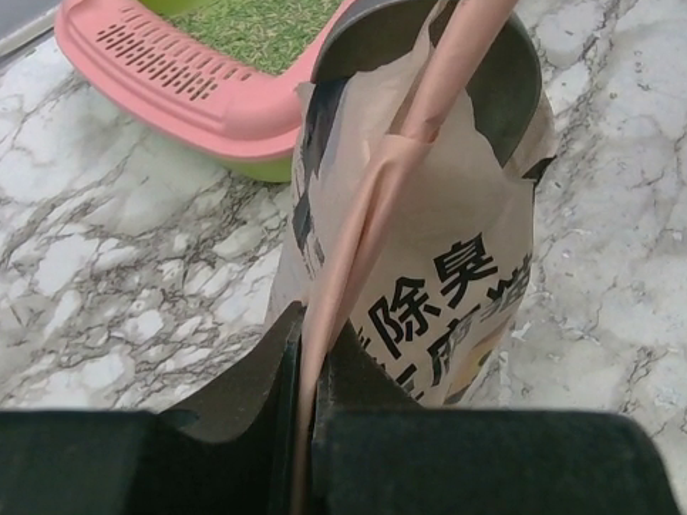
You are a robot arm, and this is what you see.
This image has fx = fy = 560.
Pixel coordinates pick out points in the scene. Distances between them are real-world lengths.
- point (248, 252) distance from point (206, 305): 5.0 cm
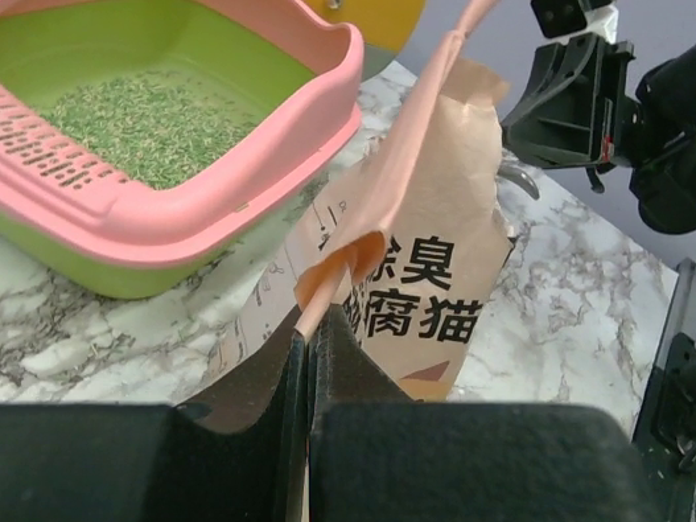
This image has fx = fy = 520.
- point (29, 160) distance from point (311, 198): 28.3 cm
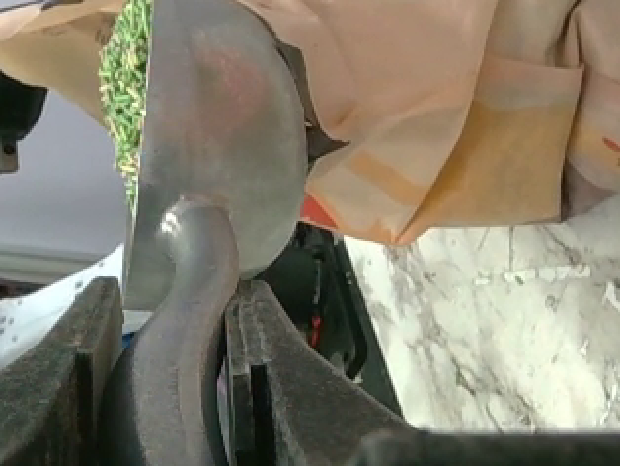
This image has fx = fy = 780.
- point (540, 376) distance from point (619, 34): 15.7 cm
